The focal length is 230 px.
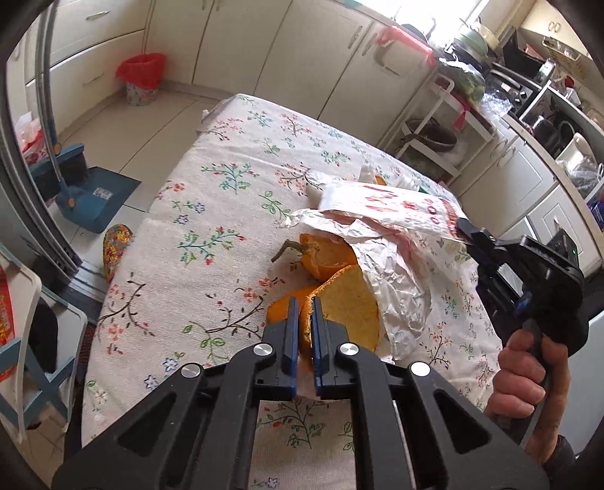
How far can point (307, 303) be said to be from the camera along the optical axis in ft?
0.37

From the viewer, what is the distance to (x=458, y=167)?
0.94 meters

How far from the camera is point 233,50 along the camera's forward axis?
789mm

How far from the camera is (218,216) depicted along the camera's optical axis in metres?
0.18

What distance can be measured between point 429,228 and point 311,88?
1079mm

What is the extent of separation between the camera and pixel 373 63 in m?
0.79

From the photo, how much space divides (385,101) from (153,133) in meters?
1.08

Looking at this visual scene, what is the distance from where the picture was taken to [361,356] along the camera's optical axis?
0.07 metres

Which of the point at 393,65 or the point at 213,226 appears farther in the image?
the point at 393,65

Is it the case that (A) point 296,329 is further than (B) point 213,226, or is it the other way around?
(B) point 213,226

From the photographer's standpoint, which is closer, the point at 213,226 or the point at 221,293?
the point at 221,293

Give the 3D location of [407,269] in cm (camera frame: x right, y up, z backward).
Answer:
(7.4, -1.7, -14.7)

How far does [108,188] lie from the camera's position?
1.792 feet

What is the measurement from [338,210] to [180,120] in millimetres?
1052

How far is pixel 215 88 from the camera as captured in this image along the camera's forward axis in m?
0.96

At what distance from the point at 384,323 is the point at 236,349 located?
0.306 ft

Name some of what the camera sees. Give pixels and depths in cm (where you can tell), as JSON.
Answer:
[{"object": "chair", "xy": [23, 339]}, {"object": "red liner", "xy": [142, 77], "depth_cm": 67.7}, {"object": "wire rack", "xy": [441, 160]}, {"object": "flowered tablecloth", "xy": [234, 181], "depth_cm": 20.9}, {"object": "large orange peel", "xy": [347, 305], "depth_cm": 12.5}, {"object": "stem", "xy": [288, 244], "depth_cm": 17.5}]

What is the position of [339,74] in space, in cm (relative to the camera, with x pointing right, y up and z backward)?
(18.5, 80.5, -86.5)
